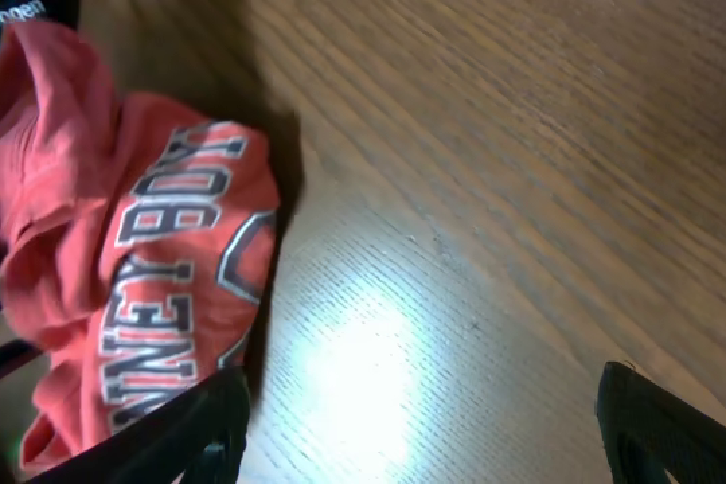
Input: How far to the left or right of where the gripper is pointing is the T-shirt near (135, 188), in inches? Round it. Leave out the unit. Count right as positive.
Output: -6
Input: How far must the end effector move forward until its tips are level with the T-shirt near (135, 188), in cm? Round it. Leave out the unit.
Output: 15
